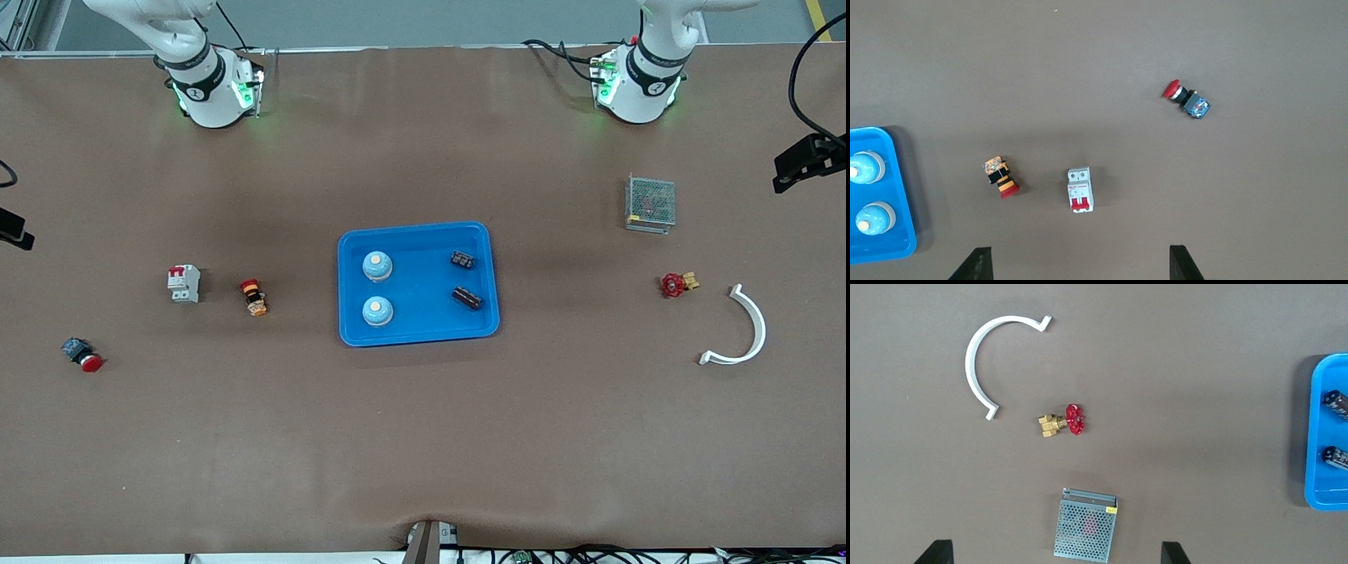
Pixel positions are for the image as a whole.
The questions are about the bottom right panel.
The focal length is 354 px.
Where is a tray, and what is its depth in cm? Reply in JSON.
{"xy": [1331, 498], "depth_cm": 60.0}
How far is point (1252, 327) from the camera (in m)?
0.567
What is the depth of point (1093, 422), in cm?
61.3
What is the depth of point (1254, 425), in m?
0.601
